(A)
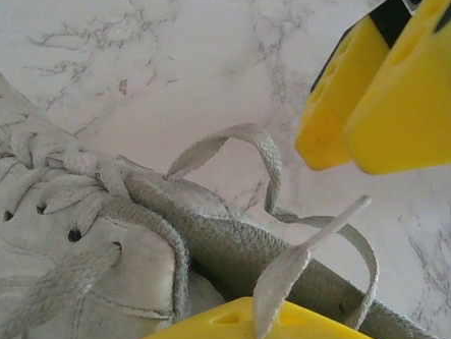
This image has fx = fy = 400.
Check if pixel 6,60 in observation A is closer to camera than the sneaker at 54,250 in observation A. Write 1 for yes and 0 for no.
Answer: 0
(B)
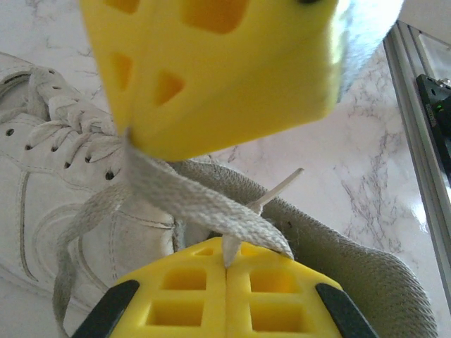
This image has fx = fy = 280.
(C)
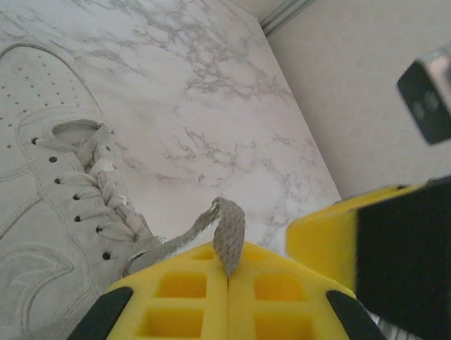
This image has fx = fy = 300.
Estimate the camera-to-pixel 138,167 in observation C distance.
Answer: I'd say 282 millimeters.
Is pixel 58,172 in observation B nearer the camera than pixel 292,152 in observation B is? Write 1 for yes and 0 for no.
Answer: 1
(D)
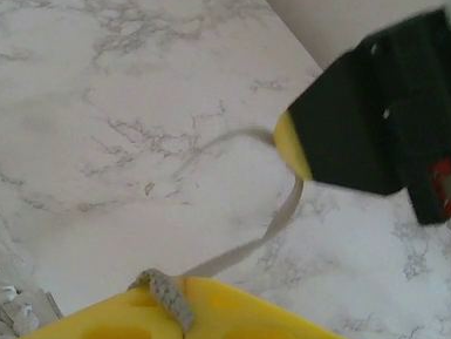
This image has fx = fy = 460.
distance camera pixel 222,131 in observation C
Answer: It's 416 millimeters away.
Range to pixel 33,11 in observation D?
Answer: That's 360 millimeters.
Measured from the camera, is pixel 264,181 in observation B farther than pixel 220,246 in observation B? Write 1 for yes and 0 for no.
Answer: 1
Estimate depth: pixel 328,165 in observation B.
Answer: Close to 273 millimeters.
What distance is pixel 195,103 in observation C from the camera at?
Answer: Approximately 395 millimeters.
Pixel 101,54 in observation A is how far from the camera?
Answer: About 274 millimeters from the camera.
